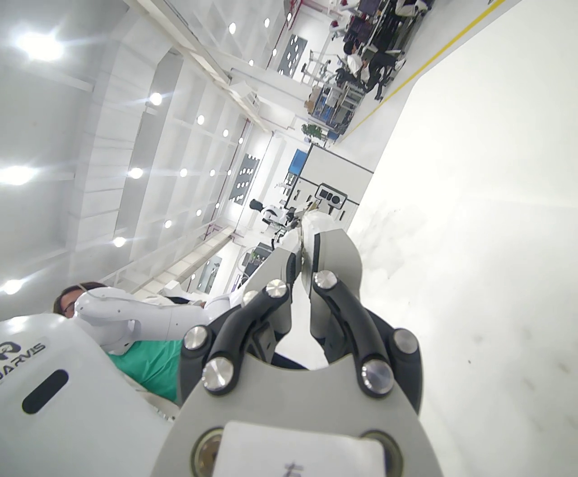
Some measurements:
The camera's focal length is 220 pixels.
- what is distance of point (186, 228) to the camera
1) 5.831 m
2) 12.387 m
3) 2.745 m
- 1)
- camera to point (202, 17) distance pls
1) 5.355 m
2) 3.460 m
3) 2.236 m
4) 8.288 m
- 2)
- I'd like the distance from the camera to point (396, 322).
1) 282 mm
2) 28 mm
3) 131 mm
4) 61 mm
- 1)
